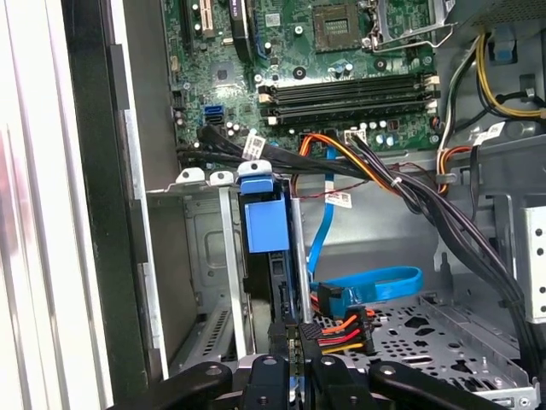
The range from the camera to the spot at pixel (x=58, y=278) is 34.4cm.
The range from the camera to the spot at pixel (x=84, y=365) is 34.7cm.
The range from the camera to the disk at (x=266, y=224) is 17.8cm.
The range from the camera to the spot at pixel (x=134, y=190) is 16.8cm.
